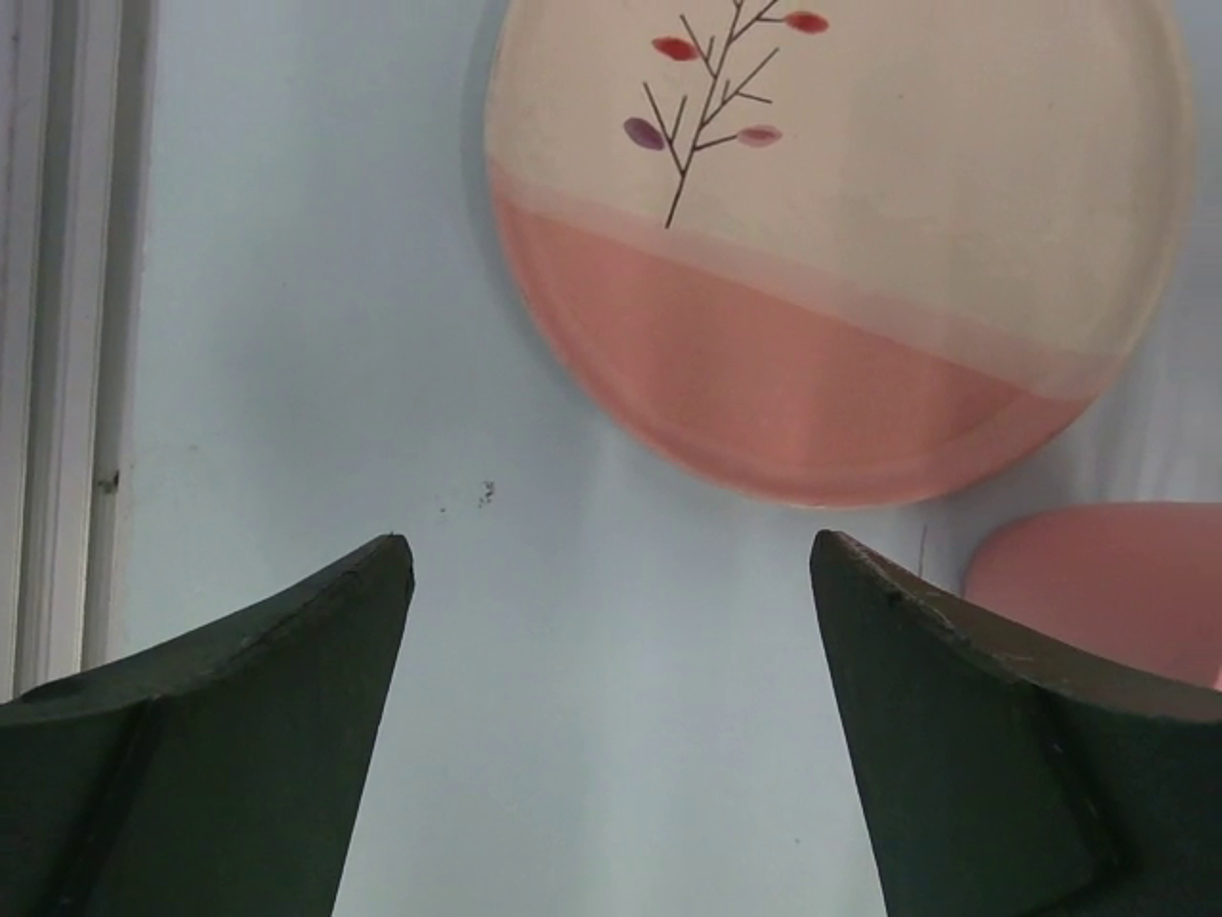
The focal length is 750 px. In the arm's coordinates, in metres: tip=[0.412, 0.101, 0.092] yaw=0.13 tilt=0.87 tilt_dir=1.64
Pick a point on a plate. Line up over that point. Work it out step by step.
Plate: at (842, 247)
Spot straight below the gripper: (591, 519)
Error right in the image ≈ 0.075 m
Error up in the image ≈ 0.082 m
Image right, in the arm's axes = (cos(yaw), sin(yaw)) = (cos(0.13), sin(0.13)) = (0.992, 0.130)
Image up, in the arm's axes = (-sin(yaw), cos(yaw)) = (-0.130, 0.992)
Move = error right × image right + error up × image up = 0.075 × (0.992, 0.130) + 0.082 × (-0.130, 0.992) = (0.064, 0.091) m
Target = tip + move = (0.412, 0.101) + (0.064, 0.091) = (0.476, 0.192) m
Length of the move = √(0.064² + 0.091²) = 0.111 m
Lined up before moving (within 0.02 m)? 0.111 ≥ 0.02, so no
